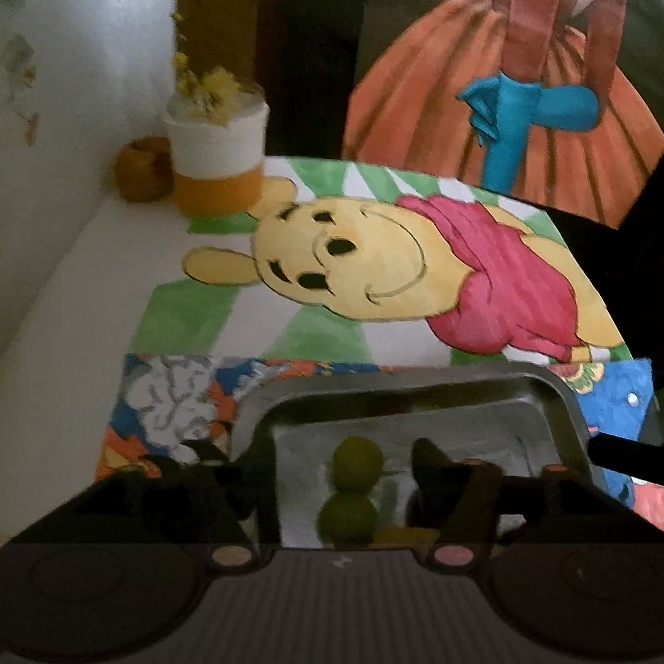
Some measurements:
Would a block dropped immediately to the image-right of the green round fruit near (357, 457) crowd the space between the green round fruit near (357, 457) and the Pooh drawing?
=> yes
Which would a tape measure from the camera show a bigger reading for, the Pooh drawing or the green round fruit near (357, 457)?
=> the Pooh drawing
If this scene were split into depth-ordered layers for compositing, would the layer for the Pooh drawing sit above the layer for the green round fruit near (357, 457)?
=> no
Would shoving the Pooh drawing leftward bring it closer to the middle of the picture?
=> yes
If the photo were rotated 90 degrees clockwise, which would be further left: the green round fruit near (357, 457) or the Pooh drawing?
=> the green round fruit
